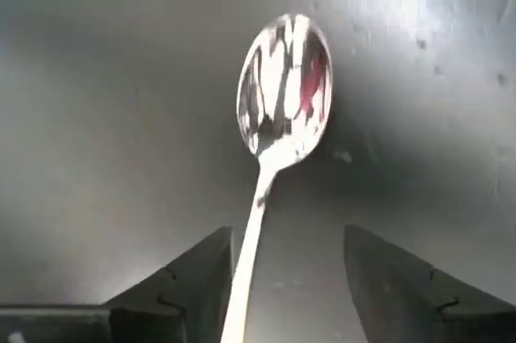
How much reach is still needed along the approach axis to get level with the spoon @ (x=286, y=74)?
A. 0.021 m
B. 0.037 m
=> A
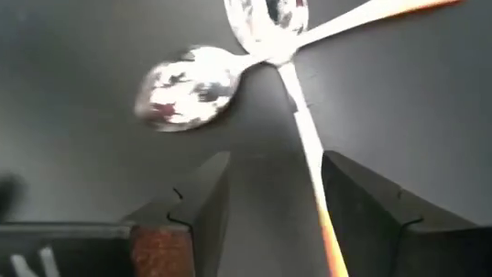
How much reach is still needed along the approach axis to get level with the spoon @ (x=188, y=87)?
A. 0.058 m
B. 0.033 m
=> A
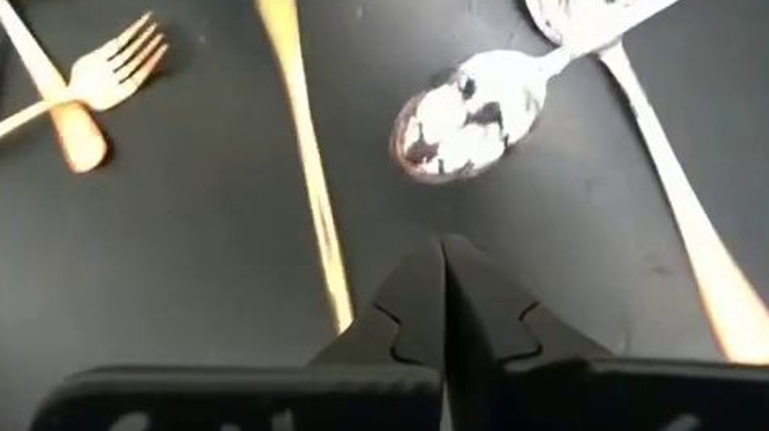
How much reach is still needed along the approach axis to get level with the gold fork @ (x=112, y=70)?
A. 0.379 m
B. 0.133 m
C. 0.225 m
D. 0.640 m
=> B
